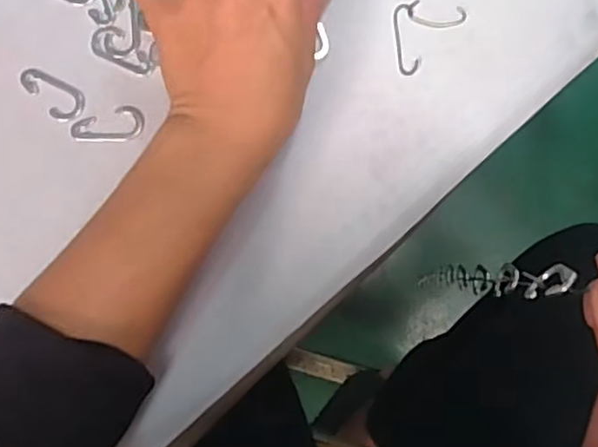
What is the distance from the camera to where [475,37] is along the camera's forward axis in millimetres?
358

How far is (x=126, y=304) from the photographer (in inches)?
10.78

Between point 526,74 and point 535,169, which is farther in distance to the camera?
point 535,169

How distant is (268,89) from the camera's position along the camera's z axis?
299 mm

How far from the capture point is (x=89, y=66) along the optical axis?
364 mm

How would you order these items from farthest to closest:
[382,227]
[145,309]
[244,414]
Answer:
[244,414] → [382,227] → [145,309]

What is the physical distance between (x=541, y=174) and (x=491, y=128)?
2.758 feet

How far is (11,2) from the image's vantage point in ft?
1.210

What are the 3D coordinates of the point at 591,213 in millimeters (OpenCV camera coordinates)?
(538, -17, 1149)

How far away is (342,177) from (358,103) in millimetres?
43

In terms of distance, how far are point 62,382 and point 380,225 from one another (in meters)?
0.169

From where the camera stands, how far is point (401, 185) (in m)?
0.354

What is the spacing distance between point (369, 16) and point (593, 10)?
129 mm

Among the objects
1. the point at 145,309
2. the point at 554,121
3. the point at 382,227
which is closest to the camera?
the point at 145,309

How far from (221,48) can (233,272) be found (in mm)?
121

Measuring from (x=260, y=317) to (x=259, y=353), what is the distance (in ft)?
0.061

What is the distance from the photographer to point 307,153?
14.17 inches

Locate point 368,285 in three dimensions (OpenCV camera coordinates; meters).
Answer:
(0.122, 0.105, 1.110)

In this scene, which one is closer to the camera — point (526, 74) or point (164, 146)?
point (164, 146)

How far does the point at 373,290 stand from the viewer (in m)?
1.104

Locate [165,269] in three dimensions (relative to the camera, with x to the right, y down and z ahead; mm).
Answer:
(-54, 19, 282)

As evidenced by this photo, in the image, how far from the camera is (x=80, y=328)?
10.42 inches
